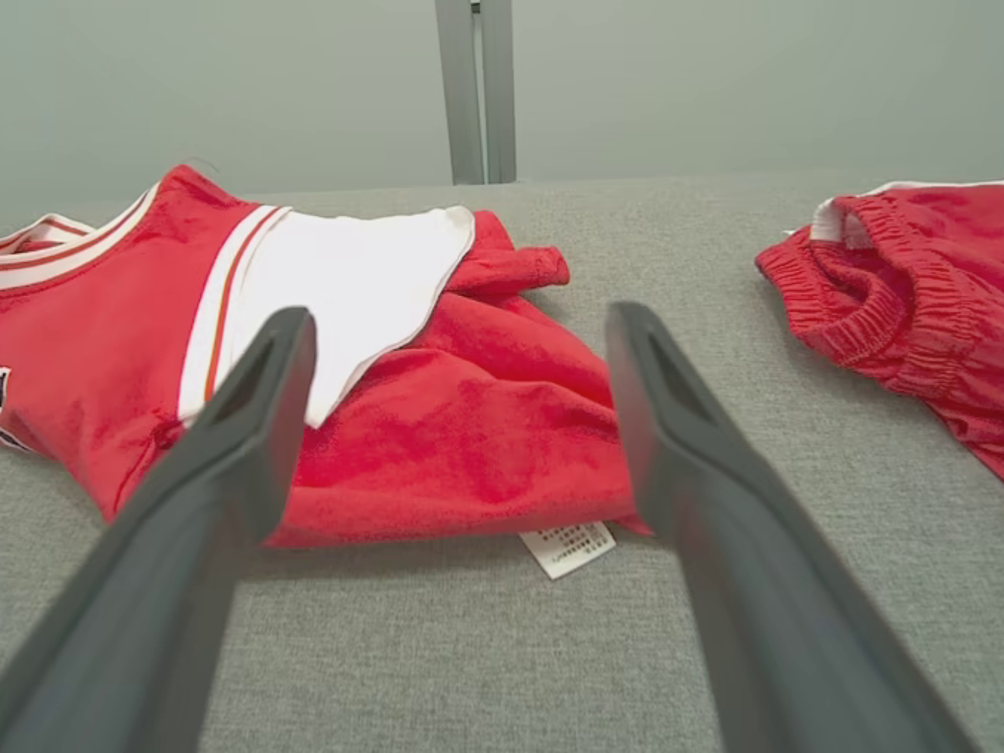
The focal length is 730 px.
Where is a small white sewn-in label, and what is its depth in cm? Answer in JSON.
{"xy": [561, 546], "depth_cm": 24.2}
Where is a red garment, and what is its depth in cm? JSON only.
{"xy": [989, 295], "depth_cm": 26.7}
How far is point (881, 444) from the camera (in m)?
0.267
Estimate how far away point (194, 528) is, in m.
0.071
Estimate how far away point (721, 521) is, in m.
0.073
